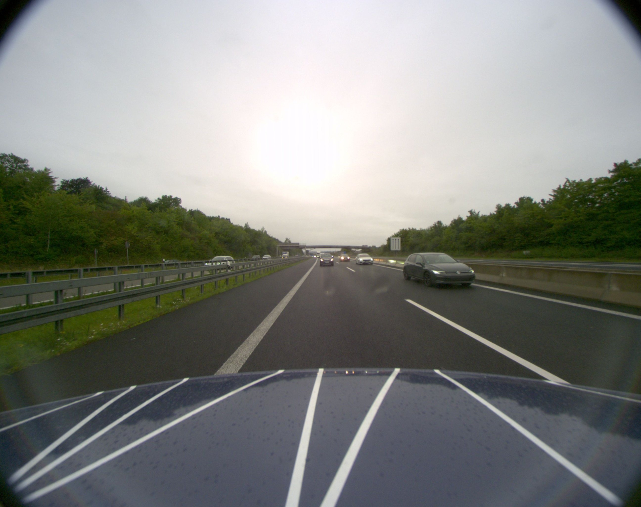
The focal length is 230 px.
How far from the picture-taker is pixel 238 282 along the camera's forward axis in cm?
1425

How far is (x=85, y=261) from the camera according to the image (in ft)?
107

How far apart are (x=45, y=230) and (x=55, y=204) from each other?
11.4ft

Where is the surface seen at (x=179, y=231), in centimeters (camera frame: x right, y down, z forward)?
(-3122, -531, 4956)

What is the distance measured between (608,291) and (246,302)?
10656 mm

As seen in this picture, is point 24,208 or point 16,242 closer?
point 16,242

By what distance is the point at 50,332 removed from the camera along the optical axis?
456 cm

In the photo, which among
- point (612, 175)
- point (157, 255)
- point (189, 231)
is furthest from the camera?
point (189, 231)

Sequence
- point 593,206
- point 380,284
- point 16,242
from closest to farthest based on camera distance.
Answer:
1. point 380,284
2. point 16,242
3. point 593,206

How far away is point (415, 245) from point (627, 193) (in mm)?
50021

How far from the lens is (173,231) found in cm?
4844

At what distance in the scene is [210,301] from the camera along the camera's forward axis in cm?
865

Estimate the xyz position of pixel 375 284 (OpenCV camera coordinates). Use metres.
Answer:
(2.81, 1.48, 11.70)

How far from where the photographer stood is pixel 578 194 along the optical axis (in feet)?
103

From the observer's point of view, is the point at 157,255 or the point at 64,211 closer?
the point at 64,211

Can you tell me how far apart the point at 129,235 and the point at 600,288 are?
2106 inches

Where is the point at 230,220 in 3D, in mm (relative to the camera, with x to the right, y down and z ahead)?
(-31075, -11904, 76295)

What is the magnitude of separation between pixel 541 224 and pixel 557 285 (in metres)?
43.7

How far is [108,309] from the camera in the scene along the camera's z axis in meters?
5.18

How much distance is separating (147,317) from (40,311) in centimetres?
367

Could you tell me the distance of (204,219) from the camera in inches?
2522

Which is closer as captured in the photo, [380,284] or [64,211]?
[380,284]

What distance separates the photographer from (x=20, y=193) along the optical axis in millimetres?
31758
